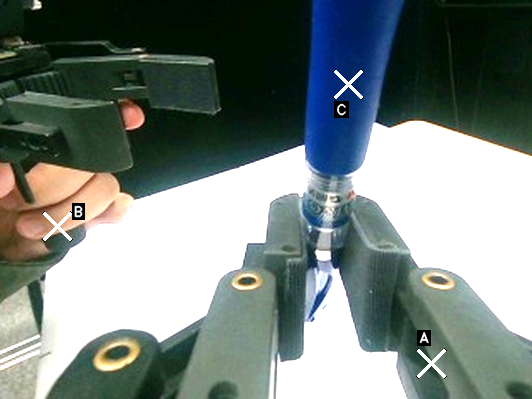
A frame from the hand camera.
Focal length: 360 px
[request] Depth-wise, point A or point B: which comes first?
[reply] Point A.
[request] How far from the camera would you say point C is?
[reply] Around 5.9 centimeters.
